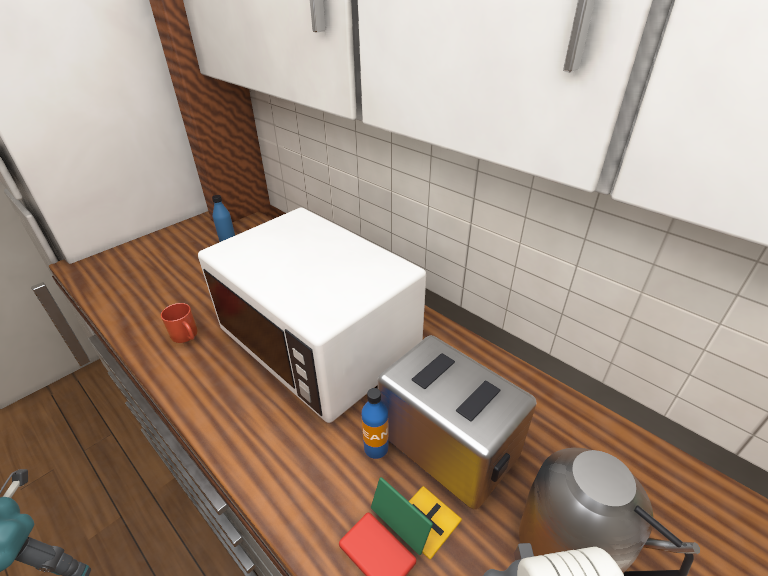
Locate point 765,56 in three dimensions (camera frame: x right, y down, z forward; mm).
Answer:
(502, -305, 589)

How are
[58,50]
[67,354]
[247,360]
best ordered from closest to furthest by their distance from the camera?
[247,360]
[58,50]
[67,354]

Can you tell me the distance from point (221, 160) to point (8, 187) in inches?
28.52

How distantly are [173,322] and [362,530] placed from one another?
82.0cm

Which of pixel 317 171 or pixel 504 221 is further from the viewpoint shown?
pixel 317 171

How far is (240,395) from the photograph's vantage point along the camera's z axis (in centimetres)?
123.3

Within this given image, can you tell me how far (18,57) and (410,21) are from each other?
1.294 metres

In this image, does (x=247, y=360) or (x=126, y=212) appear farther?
(x=126, y=212)

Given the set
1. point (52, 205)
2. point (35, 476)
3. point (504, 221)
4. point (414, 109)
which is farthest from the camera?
point (35, 476)

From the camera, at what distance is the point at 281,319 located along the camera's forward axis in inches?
41.14

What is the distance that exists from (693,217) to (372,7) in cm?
77.4

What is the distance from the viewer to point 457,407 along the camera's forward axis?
0.926 meters

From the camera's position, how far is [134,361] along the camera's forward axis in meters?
1.338

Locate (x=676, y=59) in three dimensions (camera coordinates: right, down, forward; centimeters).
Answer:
(42.8, -33.5, 65.6)

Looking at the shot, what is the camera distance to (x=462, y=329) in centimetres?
143.2

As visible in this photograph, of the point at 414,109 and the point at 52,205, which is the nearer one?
the point at 414,109

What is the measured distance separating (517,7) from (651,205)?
41.3 centimetres

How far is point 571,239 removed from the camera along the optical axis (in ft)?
3.636

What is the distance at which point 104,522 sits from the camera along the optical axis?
185.9cm

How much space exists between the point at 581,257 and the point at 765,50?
0.575 m

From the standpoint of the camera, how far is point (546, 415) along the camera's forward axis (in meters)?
1.169

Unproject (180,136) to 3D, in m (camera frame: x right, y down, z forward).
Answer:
(-0.844, -0.628, 1.857)

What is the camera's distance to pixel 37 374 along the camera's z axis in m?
2.382
